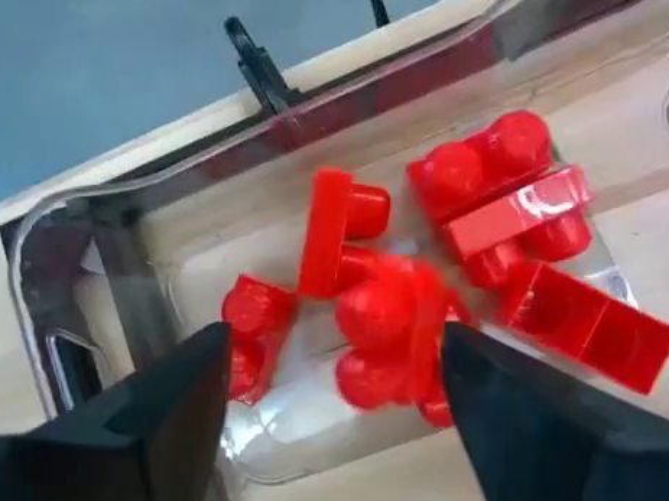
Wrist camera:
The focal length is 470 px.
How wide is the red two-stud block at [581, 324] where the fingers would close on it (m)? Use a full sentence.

The estimated width of the red two-stud block at [581, 324] is 0.031 m.

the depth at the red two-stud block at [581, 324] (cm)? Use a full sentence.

From where the picture was taken, the red two-stud block at [581, 324] is about 19.9 cm away.

